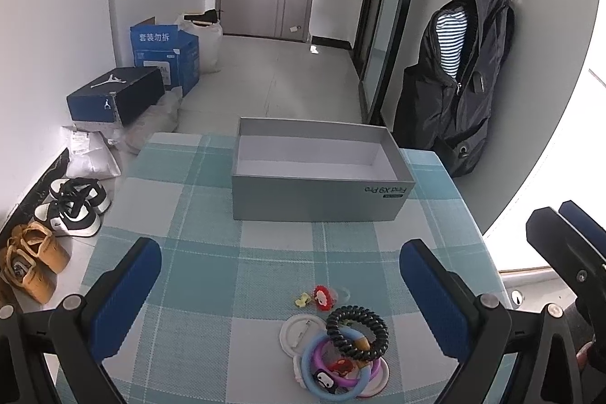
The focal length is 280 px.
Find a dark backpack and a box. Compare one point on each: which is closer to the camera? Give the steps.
Dark backpack: pixel (444, 114), depth ≈ 47.3 cm
Box: pixel (328, 171), depth ≈ 34.5 cm
Depths: 34.5 < 47.3
Closer: box
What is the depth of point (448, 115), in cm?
47.0
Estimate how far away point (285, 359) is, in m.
0.179
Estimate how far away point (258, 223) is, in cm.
28.0
